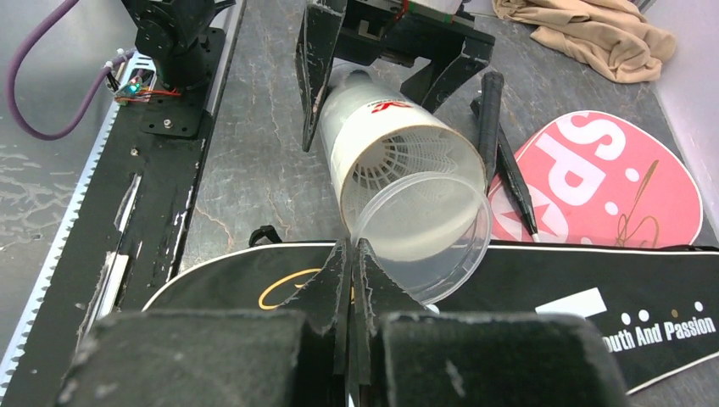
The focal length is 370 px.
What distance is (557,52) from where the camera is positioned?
63.7 cm

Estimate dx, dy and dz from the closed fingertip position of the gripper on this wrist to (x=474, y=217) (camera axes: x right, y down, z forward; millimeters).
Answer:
(57, -11, 24)

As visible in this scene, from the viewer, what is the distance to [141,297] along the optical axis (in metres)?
0.378

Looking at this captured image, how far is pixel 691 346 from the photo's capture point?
397 mm

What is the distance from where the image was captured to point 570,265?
0.400 meters

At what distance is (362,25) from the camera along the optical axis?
24.5cm

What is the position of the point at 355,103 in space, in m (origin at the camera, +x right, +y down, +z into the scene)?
(-0.001, -0.055, 0.199)

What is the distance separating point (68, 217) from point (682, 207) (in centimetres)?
77.0

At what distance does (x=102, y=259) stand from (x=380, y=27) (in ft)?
1.199

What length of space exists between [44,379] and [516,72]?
719 mm

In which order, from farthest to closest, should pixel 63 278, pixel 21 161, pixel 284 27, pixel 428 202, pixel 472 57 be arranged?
pixel 284 27 > pixel 21 161 > pixel 63 278 > pixel 472 57 > pixel 428 202

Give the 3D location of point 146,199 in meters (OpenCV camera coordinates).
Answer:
(-0.245, -0.006, 0.422)

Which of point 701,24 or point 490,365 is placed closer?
point 490,365

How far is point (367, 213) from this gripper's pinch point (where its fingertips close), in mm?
18

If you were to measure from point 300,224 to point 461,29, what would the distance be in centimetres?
28.6

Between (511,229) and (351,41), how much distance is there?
0.314m

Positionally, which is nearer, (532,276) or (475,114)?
(532,276)

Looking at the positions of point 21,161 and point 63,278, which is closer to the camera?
point 63,278

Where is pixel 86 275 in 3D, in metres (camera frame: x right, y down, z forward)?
(-0.281, 0.074, 0.377)

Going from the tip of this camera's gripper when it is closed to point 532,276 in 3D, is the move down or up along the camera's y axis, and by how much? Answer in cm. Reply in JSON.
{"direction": "down", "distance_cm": 6.0}

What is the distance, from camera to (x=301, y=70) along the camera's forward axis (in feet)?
0.917

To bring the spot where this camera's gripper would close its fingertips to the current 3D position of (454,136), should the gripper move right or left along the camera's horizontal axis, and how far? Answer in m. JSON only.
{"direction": "right", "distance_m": 0.042}

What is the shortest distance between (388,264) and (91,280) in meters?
0.356

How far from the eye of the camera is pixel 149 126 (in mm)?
455

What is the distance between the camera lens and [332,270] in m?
0.106

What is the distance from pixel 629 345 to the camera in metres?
0.383

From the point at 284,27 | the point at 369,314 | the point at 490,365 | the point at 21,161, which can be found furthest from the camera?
the point at 284,27
